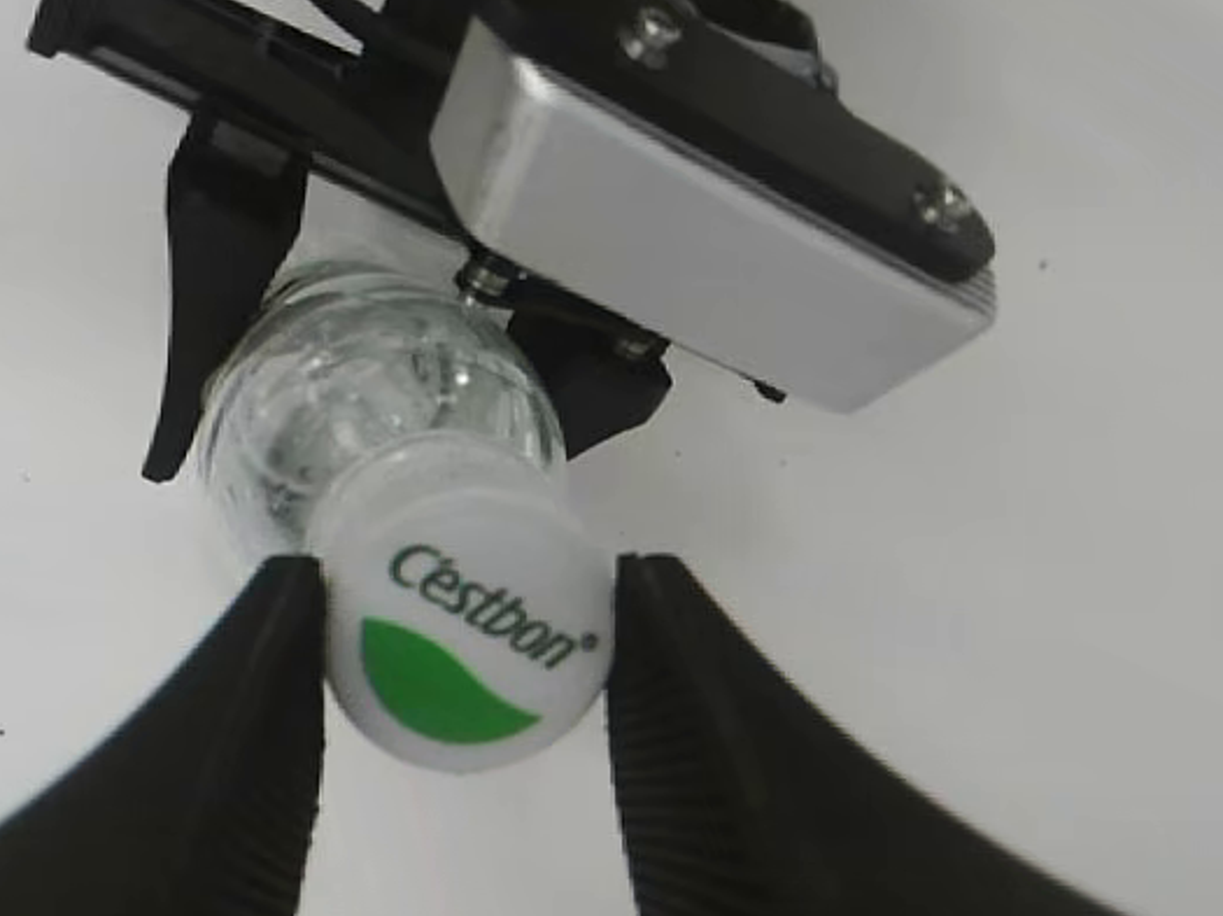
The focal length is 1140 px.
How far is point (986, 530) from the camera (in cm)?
32.6
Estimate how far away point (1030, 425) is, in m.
0.32
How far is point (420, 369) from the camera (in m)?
0.17
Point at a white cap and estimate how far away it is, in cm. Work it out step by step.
Location: (469, 588)
Edges: (441, 434), (493, 766)
Apparent span = sqrt((493 - 441)^2 + (766 - 434)^2) = 336 px
True span ≈ 3.5 cm
Depth = focal length * true span / apparent span = 1140 * 3.5 / 336 = 11.9 cm
